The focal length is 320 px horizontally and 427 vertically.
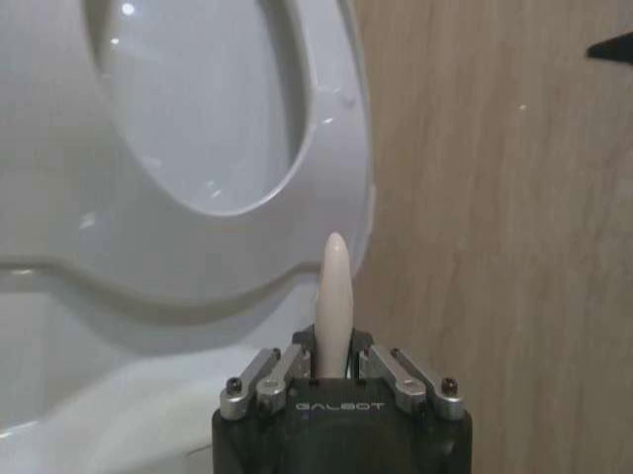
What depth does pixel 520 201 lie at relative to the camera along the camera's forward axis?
53.2 cm

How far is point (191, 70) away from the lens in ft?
1.063

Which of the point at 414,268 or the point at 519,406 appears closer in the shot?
the point at 519,406

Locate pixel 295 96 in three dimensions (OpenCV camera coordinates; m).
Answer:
(-0.026, -0.127, 0.376)

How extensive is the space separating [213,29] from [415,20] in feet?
1.719

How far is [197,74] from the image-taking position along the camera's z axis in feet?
1.075

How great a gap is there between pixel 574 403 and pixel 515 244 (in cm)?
19.3

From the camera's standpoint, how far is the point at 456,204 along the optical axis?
61.6cm

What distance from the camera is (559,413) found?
0.478 meters

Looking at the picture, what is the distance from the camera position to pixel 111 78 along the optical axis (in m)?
0.277

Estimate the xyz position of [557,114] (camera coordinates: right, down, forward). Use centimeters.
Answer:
(37.7, -14.9, 49.7)

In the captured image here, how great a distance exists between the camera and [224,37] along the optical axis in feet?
1.156

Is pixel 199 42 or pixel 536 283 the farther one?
pixel 536 283

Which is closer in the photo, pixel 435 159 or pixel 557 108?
pixel 557 108

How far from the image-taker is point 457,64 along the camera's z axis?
626mm

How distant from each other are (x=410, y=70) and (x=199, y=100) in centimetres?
53.1

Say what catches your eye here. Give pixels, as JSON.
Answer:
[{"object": "white handle", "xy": [334, 286]}]

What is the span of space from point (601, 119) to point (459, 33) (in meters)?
0.277
